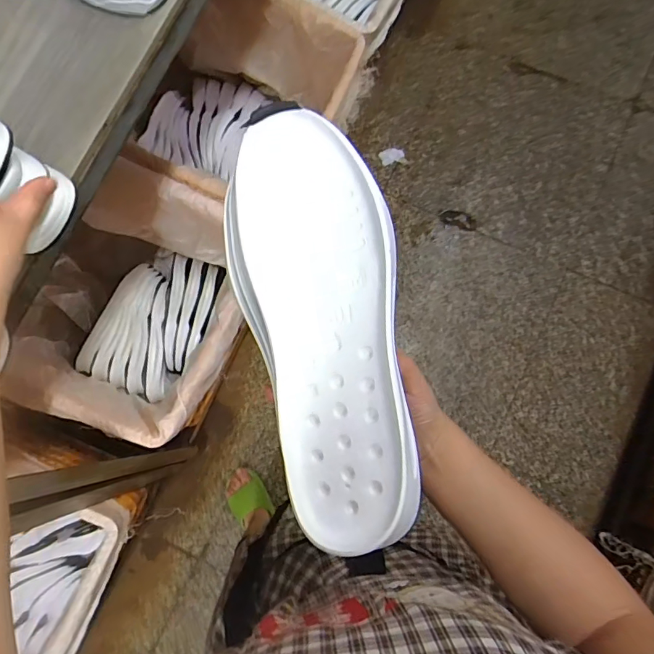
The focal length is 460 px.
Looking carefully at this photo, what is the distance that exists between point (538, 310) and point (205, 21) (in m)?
1.16

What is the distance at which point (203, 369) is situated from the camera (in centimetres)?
84.4

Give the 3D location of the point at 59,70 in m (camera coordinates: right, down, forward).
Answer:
(-0.283, -0.271, 0.484)

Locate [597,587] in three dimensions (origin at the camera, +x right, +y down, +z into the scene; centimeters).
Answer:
(19.8, 19.0, 33.5)

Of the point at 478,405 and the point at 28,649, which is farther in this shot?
the point at 478,405

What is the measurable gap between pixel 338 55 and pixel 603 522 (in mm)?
1338

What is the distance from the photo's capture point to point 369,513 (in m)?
0.30

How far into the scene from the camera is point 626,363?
1.29m

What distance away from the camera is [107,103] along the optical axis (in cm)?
47.5

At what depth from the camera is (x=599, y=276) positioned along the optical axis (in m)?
1.32

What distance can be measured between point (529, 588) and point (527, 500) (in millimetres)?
63

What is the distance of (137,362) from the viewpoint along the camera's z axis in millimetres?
1112

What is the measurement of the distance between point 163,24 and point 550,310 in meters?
1.21

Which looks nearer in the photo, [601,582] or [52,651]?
[601,582]

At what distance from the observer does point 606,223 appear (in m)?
1.34

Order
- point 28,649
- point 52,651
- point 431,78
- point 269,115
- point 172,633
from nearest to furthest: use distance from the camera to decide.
point 269,115
point 52,651
point 28,649
point 172,633
point 431,78

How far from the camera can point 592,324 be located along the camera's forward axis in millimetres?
1304

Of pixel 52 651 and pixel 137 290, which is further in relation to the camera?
pixel 137 290

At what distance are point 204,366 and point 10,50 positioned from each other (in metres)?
0.53

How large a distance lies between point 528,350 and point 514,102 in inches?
31.44

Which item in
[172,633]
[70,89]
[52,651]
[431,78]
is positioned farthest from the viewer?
[431,78]

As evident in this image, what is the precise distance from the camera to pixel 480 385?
1322 mm

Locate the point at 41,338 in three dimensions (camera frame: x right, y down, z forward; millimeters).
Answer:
(-659, 26, 1057)
